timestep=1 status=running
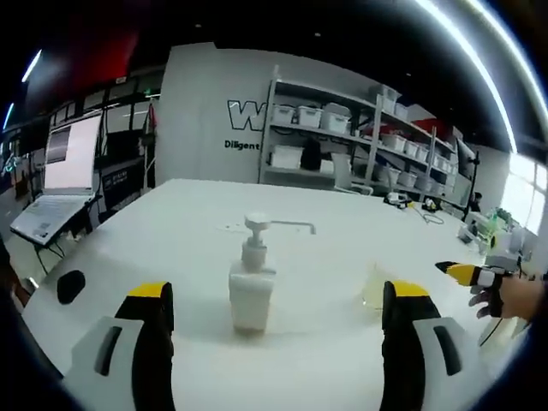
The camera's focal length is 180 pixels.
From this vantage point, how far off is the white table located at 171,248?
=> ~0.42 meters.
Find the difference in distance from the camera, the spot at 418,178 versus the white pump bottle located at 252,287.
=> ~2.50 meters.
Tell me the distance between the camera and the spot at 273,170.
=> ~2.26 meters.
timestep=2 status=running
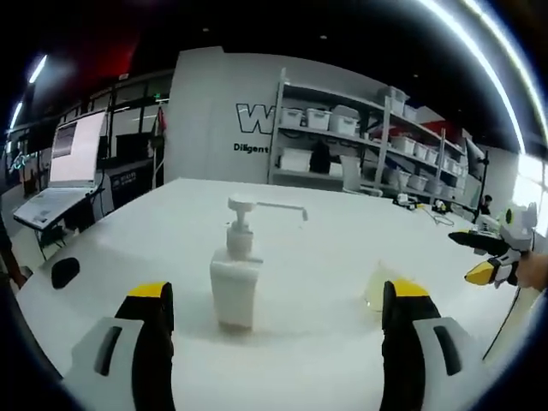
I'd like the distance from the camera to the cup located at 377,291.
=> ~0.28 meters.
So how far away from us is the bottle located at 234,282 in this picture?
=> ~0.19 meters.
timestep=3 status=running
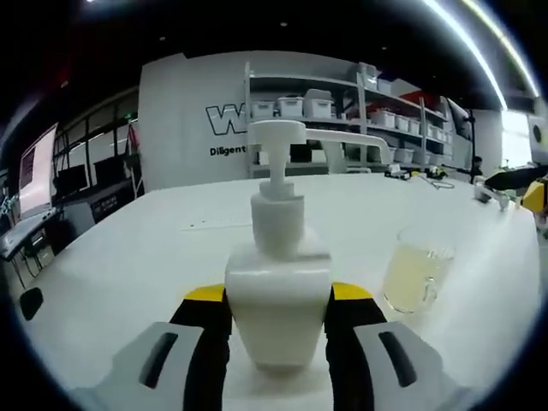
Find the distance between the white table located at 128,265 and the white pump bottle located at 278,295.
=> ~0.36 meters.
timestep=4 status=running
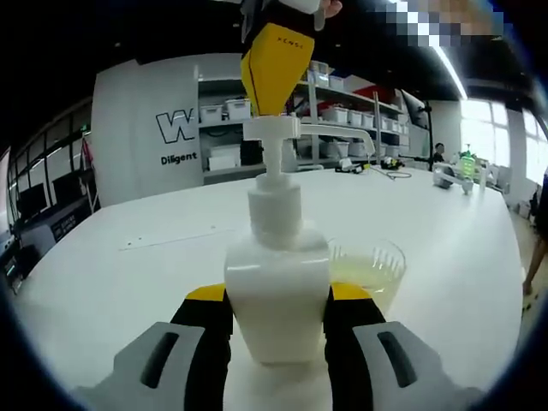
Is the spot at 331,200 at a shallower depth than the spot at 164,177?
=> Yep.
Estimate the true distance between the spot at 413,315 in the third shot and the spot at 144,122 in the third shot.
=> ~3.15 meters.
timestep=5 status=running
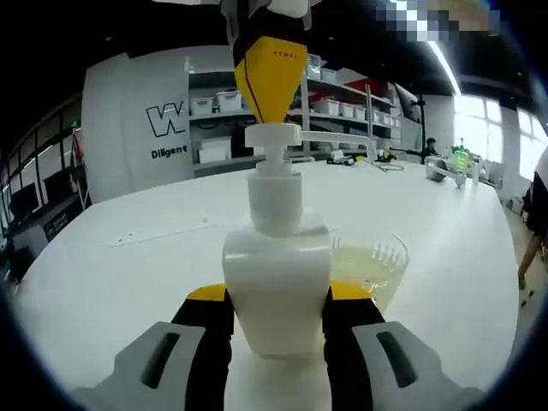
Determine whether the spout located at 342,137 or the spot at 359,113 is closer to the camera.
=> The spout located at 342,137.
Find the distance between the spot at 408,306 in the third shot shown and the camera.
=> ~0.16 meters.
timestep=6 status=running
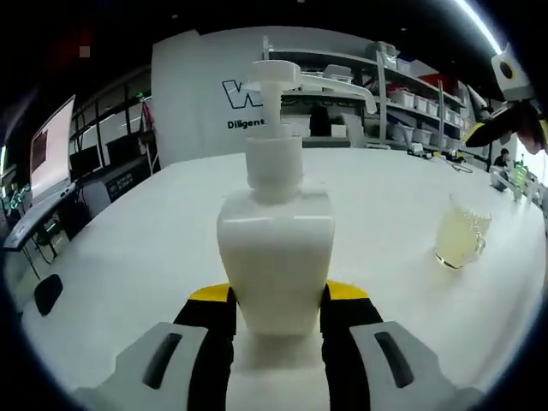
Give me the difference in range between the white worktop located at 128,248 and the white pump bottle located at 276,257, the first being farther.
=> ~0.17 meters.
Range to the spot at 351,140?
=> ~1.72 meters.
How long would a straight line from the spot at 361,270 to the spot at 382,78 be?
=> ~2.54 meters.
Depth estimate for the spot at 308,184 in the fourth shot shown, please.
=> ~0.83 meters.
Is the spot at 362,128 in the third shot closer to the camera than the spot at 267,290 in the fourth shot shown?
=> Nope.
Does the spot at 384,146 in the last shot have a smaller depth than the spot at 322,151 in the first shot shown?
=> Yep.
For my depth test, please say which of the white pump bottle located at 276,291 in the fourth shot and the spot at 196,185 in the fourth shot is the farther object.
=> The spot at 196,185 in the fourth shot.
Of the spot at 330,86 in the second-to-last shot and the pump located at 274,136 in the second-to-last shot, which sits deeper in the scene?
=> The spot at 330,86 in the second-to-last shot.
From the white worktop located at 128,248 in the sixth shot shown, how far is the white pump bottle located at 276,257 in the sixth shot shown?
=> ~0.33 meters.
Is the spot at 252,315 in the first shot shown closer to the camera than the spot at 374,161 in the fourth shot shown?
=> Yep.
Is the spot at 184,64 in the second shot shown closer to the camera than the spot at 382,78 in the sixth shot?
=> Nope.
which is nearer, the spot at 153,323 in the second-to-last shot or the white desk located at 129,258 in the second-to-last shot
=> The spot at 153,323 in the second-to-last shot.
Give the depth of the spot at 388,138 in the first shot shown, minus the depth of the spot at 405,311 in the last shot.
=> 2.26 meters.
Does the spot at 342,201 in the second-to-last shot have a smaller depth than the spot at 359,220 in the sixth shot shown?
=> Nope.
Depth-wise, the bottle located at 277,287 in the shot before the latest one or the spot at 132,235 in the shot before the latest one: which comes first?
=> The bottle located at 277,287 in the shot before the latest one.
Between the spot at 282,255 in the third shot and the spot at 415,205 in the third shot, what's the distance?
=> ~0.66 meters.
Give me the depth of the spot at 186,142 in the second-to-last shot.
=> ~2.06 meters.
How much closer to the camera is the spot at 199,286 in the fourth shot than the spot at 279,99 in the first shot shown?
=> 1.98 meters.
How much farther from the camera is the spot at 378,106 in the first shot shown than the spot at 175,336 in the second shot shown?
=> 1.76 meters.
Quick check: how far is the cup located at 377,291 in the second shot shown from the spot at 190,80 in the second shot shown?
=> ~3.14 meters.
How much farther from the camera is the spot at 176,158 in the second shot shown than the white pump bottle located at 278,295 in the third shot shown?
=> 2.34 meters.
